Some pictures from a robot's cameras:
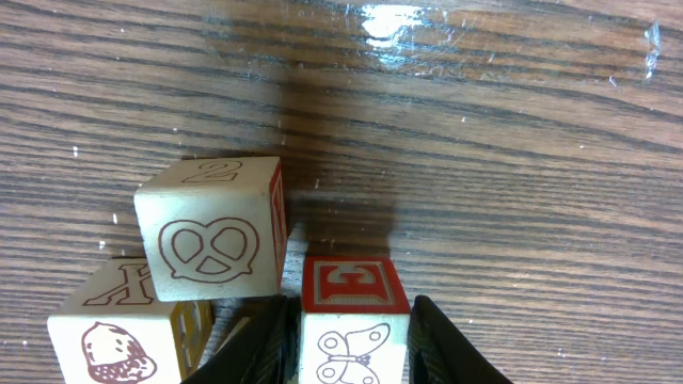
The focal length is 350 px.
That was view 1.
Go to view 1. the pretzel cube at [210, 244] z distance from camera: 8.1cm
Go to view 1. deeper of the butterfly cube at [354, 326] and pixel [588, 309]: pixel [588, 309]
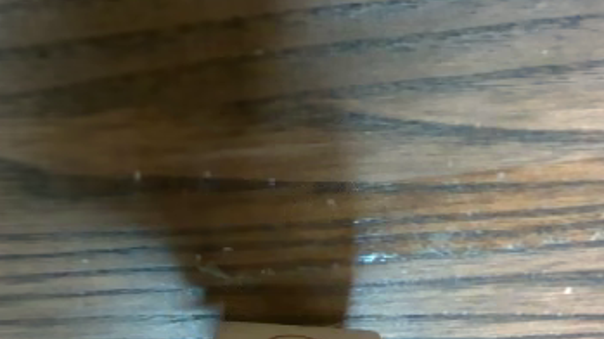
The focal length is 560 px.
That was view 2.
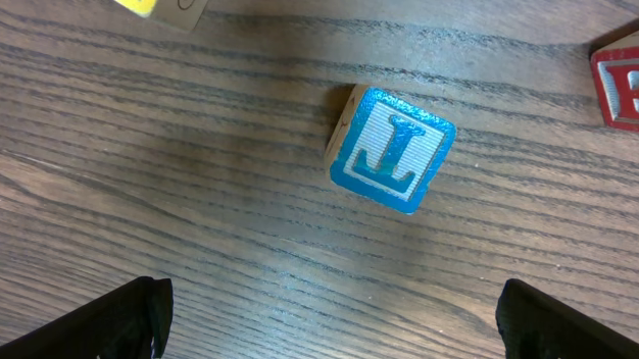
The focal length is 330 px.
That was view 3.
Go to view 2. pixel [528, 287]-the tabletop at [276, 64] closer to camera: the tabletop at [276, 64]
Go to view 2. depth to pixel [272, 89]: 9.6cm
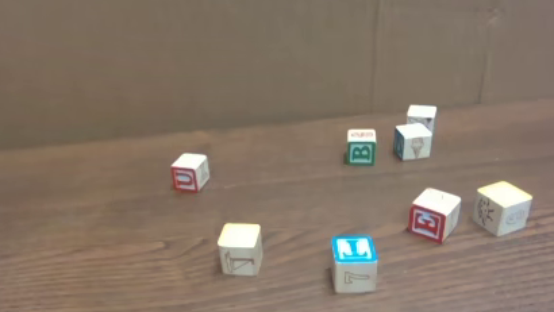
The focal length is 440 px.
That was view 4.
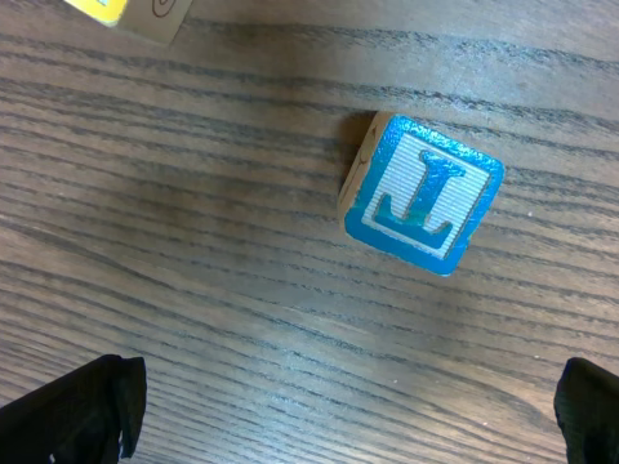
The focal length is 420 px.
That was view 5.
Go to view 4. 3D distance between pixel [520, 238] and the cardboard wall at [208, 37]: 41.5cm
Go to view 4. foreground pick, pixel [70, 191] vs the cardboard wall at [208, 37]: pixel [70, 191]
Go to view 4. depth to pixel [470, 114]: 59.9cm
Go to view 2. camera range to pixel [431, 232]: 11.0cm
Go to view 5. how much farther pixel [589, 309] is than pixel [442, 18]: 2.1cm
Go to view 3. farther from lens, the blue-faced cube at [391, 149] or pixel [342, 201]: pixel [342, 201]
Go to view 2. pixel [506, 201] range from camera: 11.0cm
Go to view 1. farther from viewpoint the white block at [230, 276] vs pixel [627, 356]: pixel [627, 356]
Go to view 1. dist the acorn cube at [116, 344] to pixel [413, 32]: 11.5cm
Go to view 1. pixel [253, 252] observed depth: 8.2cm
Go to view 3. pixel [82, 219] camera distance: 13.3cm
